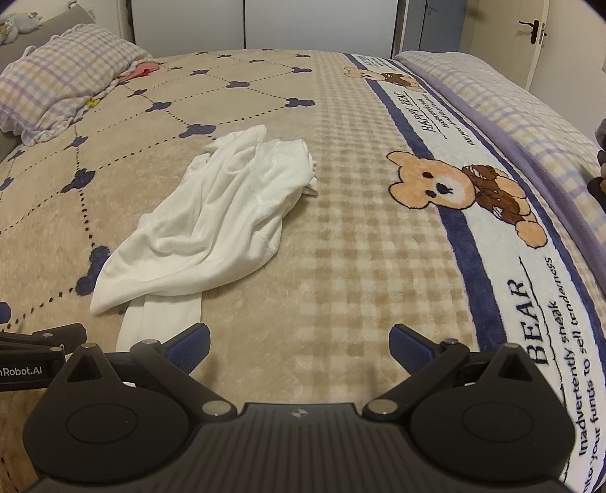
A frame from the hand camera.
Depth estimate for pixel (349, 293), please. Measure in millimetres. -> Pixel (349, 293) sits about 218 millimetres away.
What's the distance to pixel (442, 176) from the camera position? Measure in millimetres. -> It's about 328 millimetres away.
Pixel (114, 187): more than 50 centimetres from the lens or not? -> no
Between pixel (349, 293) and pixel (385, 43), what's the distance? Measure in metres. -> Straight line: 1.693 metres.
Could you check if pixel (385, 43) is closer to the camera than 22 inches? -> no
